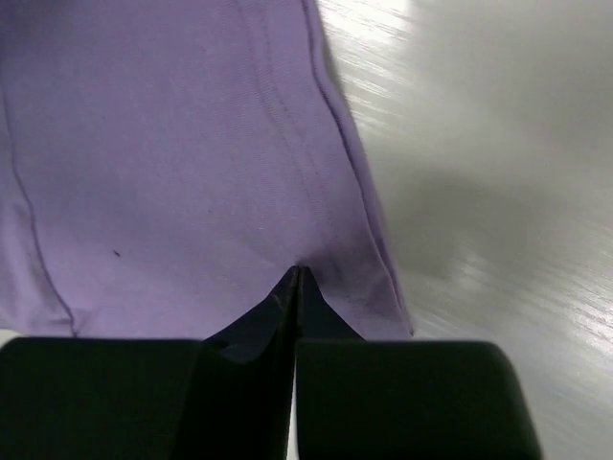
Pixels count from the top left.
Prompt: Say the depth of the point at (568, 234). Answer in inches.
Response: 4.4 in.

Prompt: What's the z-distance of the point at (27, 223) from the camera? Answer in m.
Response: 0.188 m.

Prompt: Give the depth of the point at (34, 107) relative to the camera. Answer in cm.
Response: 15.5 cm.

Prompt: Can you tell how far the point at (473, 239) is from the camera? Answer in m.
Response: 0.121 m.

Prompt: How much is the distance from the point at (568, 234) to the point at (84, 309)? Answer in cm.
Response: 22.2 cm.

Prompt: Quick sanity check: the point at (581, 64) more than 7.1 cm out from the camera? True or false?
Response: True.

